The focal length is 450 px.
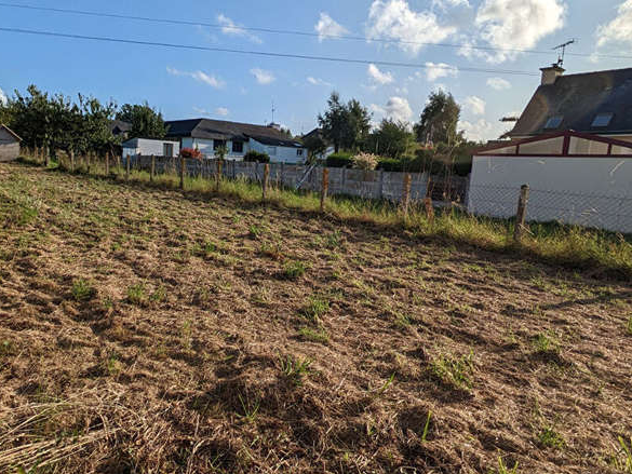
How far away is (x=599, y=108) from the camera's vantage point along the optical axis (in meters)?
26.5

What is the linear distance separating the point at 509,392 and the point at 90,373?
2740 millimetres

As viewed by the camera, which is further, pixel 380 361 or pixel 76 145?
pixel 76 145

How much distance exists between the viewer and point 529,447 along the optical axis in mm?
2760

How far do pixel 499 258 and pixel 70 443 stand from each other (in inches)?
274

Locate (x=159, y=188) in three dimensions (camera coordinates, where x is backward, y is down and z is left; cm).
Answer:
(-1336, -154, 496)

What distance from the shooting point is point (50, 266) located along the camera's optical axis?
453 centimetres

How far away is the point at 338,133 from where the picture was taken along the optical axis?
4112cm

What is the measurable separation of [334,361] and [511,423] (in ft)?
3.53

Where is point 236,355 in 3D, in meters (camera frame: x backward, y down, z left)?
(-3.23, 0.84, 0.61)

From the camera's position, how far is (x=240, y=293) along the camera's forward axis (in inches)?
183

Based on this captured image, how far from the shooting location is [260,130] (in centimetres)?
4754

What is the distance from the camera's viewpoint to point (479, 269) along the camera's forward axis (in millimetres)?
6935

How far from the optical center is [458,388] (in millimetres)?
3295

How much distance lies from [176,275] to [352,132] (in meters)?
36.8

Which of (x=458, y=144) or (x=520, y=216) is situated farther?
(x=458, y=144)

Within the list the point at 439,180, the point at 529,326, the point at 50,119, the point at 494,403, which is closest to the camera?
the point at 494,403

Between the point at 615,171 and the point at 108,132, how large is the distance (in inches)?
843

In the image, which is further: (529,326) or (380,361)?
(529,326)

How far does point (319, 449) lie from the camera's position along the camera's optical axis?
2.39 meters

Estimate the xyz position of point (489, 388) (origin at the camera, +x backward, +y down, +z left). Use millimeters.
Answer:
(-3393, 993, -1076)

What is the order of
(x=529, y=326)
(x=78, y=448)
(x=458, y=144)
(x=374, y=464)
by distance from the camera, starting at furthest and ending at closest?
(x=458, y=144) → (x=529, y=326) → (x=374, y=464) → (x=78, y=448)

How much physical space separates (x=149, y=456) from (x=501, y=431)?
1940 mm
